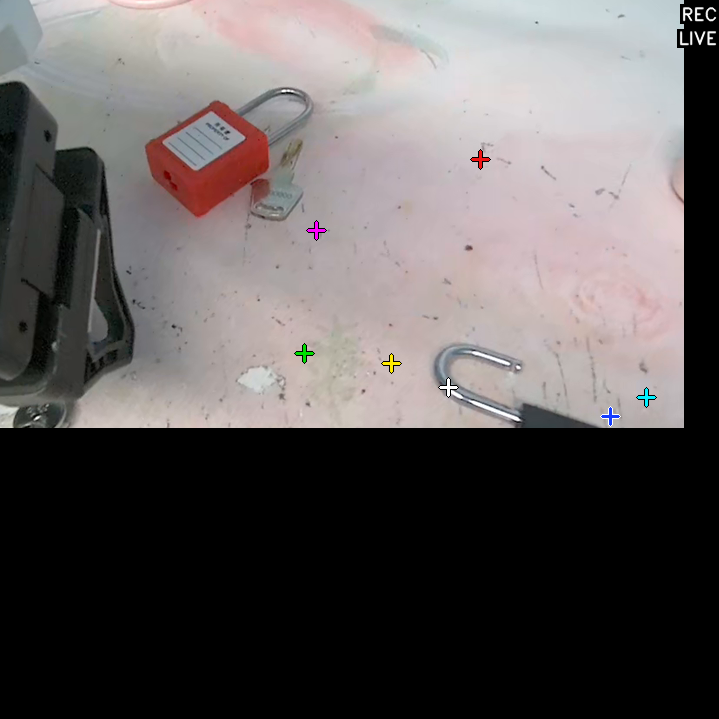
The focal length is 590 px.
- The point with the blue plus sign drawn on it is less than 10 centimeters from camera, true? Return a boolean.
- false
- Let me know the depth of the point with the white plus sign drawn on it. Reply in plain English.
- The point with the white plus sign drawn on it sits about 21.6 centimeters away.
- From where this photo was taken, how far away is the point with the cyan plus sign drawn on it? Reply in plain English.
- Approximately 22.2 centimeters.
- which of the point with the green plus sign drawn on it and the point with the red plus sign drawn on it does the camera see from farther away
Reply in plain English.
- The point with the red plus sign drawn on it, by depth.
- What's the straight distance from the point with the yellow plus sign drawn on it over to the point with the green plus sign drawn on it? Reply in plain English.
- approx 3.3 centimeters
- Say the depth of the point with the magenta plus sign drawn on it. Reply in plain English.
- It's about 26.7 centimeters away.
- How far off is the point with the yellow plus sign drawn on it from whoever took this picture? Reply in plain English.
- Approximately 22.4 centimeters.
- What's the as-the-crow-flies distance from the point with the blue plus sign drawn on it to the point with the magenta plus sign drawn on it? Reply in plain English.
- approx 12.9 centimeters
